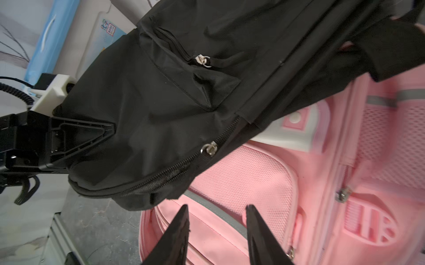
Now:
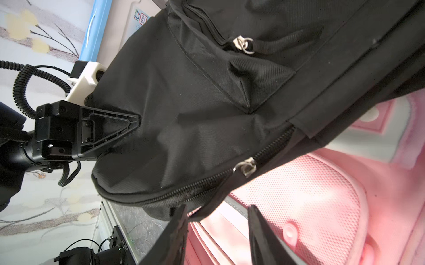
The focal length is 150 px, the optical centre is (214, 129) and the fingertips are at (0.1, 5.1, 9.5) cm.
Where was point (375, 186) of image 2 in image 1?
[302, 170]
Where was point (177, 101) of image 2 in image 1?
[149, 108]
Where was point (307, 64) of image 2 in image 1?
[248, 75]
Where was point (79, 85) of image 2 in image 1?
[47, 97]
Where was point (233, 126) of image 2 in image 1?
[199, 121]
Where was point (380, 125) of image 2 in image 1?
[302, 125]
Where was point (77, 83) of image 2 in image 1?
[45, 95]
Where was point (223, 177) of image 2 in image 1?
[194, 157]
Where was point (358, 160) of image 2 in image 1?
[290, 151]
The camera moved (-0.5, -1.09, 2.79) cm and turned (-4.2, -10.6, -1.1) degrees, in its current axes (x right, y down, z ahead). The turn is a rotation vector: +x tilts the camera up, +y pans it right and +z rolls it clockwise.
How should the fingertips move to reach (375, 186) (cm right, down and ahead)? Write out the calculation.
Same point in image 1: (302, 170)
Lens distortion: small
Corrected for the turn = (302, 170) rotated by (4.2, 10.6, 1.1) degrees = (341, 165)
Shift in x = 341 - 375 = -34 px
Pixels from centre = 341 - 214 = 127 px
Depth = (focal length * move right - pixels from centre * move ahead) / shift = (150 * (-0.5) - 127 * 2.79) / (-34) = (-75 - 354.33) / (-34) = -429.33 / (-34) = 12.6 cm
Right of the camera ~ 13.6 cm
Down from the camera ~ 4.5 cm
Offset = (right, down, depth) - fingertips = (13.6, 4.5, 12.6) - (0.1, 5.1, 9.5) = (13.5, -0.6, 3.1) cm
Between the fingers? no
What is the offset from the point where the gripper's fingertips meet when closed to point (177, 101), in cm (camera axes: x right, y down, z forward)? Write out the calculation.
Same point in image 1: (149, 108)
Lens distortion: small
Corrected for the turn = (149, 108) rotated by (4.2, 10.6, 1.1) degrees = (180, 97)
Shift in y = 97 - 101 = -4 px, too small to triangulate
Depth ~ 18.5 cm
Right of the camera ~ -4.6 cm
Down from the camera ~ -3.2 cm
Offset = (right, down, depth) - fingertips = (-4.6, -3.2, 18.5) - (0.1, 5.1, 9.5) = (-4.7, -8.3, 9.0) cm
Between the fingers? no
